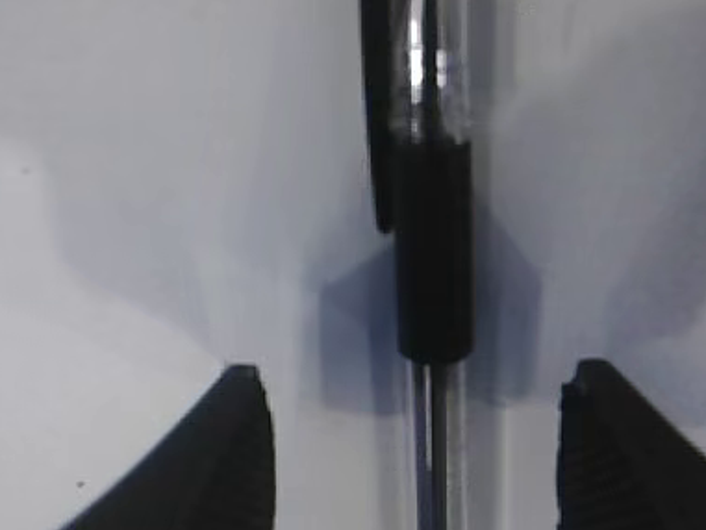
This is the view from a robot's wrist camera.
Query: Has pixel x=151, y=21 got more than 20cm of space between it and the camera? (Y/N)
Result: N
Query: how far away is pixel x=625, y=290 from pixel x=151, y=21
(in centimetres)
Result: Approximately 7.1cm
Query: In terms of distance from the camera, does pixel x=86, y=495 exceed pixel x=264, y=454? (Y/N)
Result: Y
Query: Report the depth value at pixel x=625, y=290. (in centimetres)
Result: Approximately 12.1cm
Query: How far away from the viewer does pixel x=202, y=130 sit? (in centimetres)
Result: Approximately 12.1cm
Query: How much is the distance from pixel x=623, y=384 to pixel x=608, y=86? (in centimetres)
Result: Approximately 3.6cm
